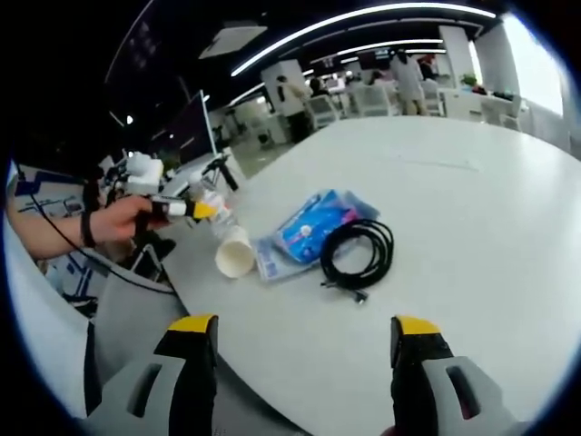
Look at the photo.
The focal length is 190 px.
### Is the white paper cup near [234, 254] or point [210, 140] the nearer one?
The white paper cup near [234, 254]

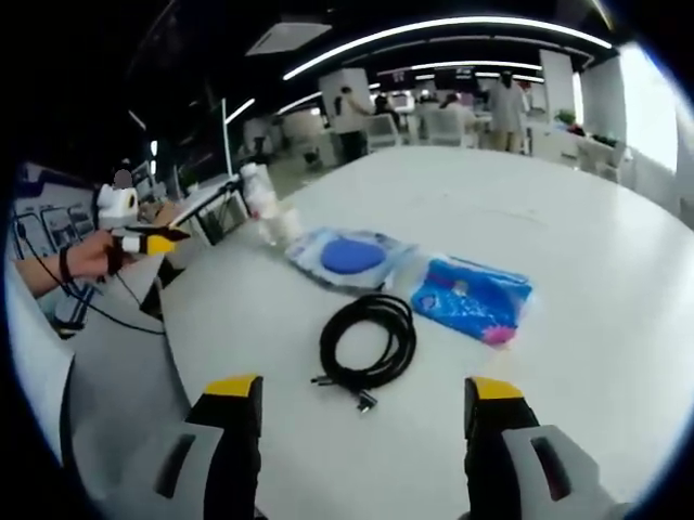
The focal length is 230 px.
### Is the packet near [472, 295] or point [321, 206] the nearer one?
The packet near [472, 295]

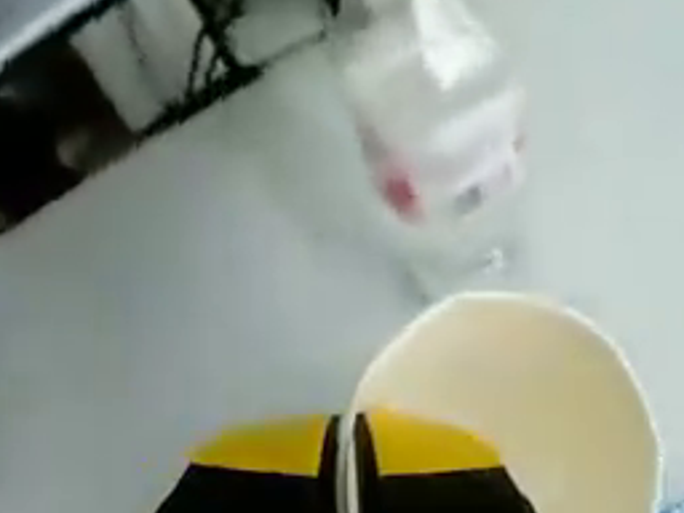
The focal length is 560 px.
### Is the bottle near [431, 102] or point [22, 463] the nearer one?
The bottle near [431, 102]

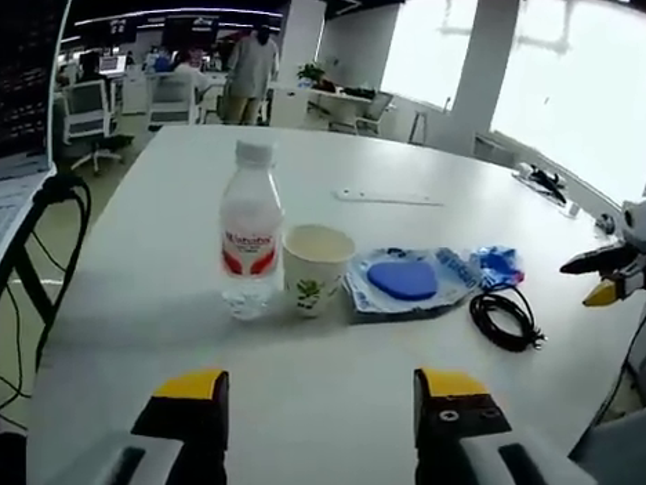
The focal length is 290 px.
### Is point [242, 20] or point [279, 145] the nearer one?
Point [279, 145]

